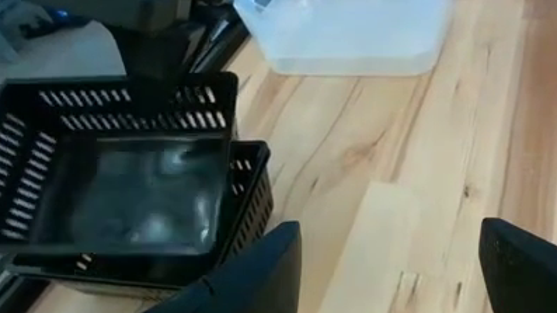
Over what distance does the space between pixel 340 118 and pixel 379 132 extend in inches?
1.70

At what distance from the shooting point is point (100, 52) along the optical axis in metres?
2.82

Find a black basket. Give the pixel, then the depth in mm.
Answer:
(83, 173), 355 mm

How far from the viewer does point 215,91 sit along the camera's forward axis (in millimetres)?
302

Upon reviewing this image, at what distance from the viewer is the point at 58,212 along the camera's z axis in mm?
344

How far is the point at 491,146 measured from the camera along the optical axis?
32.2 cm

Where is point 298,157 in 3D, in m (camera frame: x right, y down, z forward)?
(0.018, 0.001, 0.387)

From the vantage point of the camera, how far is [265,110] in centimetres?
44.9

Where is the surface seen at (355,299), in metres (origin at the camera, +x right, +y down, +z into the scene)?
(0.048, 0.090, 0.279)

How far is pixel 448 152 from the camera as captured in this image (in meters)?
0.33

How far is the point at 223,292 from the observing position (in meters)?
0.07

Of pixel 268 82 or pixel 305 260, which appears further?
pixel 268 82

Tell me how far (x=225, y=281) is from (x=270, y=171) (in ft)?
1.03

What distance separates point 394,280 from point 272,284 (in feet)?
0.72

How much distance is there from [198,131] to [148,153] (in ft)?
0.14

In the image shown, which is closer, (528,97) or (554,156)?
(554,156)

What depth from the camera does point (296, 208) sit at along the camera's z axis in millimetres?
349

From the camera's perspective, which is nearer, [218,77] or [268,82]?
[218,77]
